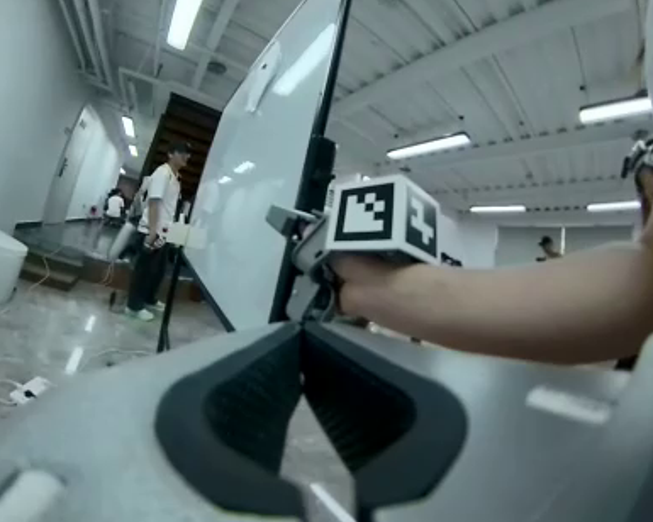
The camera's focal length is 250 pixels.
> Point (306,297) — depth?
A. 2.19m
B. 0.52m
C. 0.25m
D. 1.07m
C
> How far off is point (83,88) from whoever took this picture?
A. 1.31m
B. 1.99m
B
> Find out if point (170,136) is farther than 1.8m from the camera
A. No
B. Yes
B
